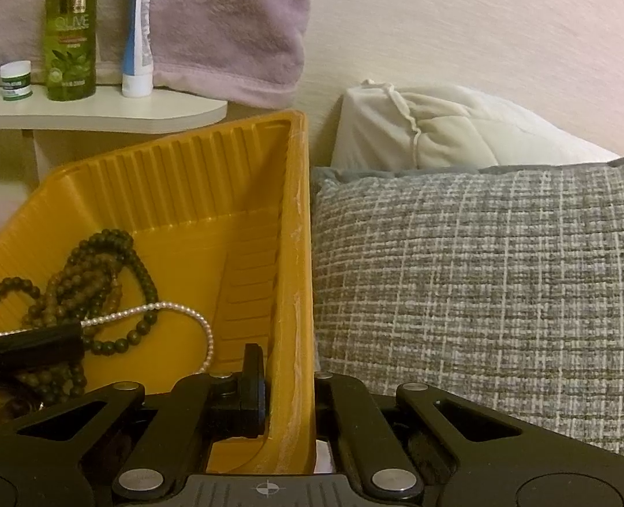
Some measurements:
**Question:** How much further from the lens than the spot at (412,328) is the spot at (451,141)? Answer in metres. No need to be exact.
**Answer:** approx. 0.09 metres

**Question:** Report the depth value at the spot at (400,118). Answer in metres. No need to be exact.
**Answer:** approx. 0.35 metres

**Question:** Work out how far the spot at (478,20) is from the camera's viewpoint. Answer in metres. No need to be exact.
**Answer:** approx. 0.38 metres

